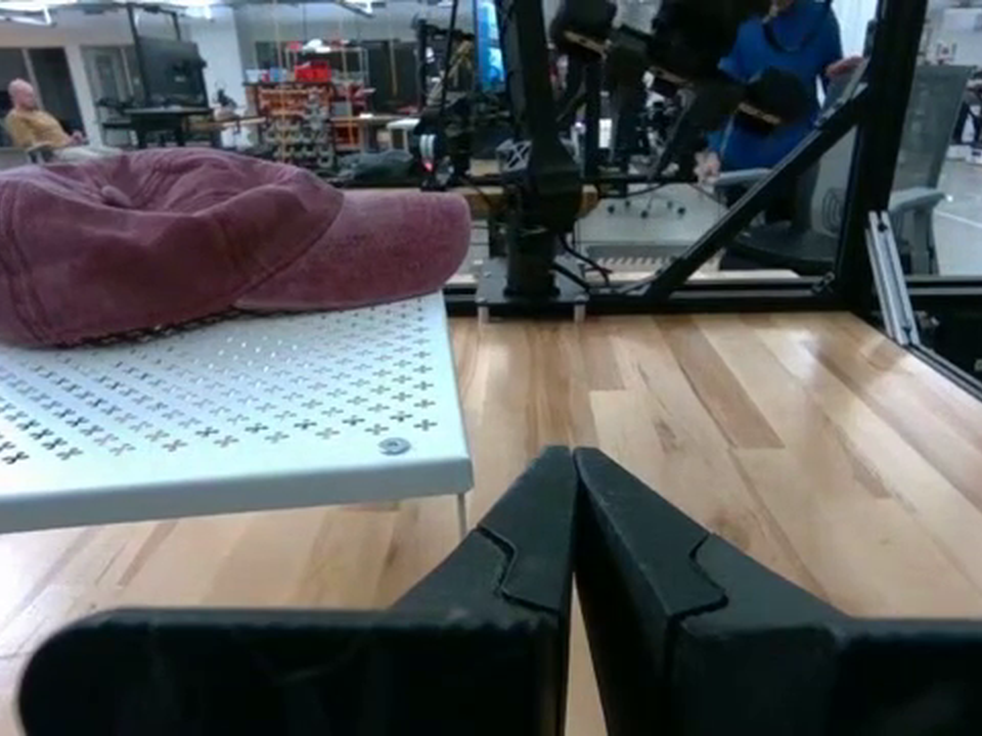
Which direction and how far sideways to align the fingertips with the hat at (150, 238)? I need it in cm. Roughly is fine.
16 centimetres left
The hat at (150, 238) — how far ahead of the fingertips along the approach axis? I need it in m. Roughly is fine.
0.18 metres
